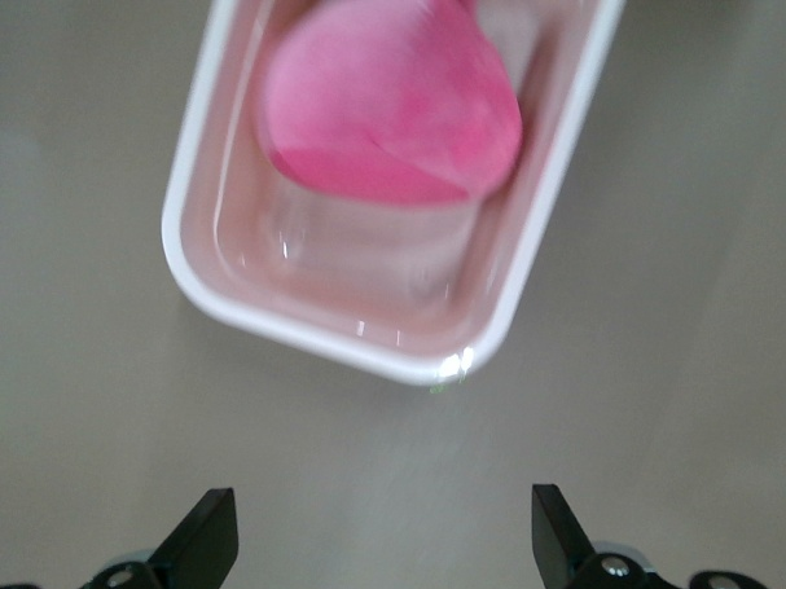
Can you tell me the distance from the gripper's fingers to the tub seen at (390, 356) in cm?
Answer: roughly 16.8 centimetres
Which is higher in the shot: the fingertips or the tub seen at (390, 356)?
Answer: the tub seen at (390, 356)
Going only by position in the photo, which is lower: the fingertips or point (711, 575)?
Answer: point (711, 575)
